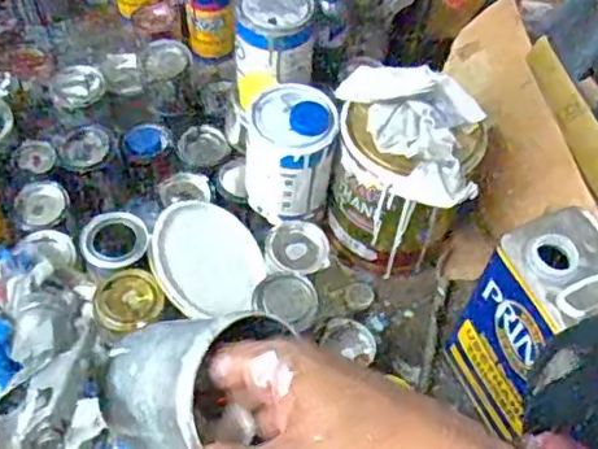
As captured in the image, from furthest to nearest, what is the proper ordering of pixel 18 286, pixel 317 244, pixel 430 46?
pixel 430 46
pixel 317 244
pixel 18 286

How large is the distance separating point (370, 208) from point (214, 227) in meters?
0.18

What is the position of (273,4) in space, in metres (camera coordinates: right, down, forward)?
(-0.032, -0.274, 0.904)

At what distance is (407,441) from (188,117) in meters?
0.76

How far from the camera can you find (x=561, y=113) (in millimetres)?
809

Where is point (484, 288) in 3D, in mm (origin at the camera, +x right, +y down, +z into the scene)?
(190, 66, 748)

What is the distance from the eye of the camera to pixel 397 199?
2.620 feet

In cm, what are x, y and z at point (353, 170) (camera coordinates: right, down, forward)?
(6.1, -6.0, 81.2)

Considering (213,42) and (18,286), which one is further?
(213,42)

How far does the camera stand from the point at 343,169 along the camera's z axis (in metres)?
0.85

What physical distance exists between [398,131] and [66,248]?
40.6 centimetres

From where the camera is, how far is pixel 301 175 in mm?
839

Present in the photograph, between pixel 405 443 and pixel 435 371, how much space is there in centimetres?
61.4

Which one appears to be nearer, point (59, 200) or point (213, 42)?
point (59, 200)

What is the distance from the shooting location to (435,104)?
77.5cm

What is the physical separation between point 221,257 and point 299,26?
0.30 meters

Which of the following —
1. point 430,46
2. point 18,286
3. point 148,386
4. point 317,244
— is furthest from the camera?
point 430,46

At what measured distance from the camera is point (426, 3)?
0.97 meters

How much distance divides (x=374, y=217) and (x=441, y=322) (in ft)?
0.55

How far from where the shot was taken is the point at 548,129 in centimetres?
84.6

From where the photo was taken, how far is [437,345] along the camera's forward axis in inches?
34.88

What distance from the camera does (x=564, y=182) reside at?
0.84 meters

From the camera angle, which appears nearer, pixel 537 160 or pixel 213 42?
pixel 537 160
